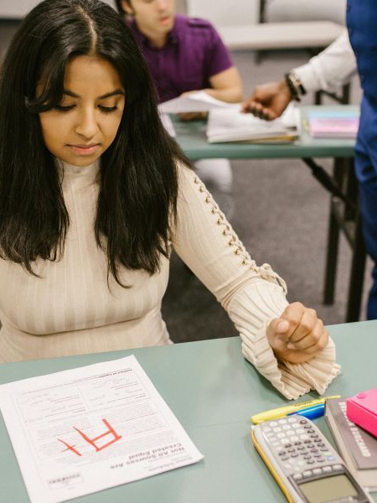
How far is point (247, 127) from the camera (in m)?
2.131
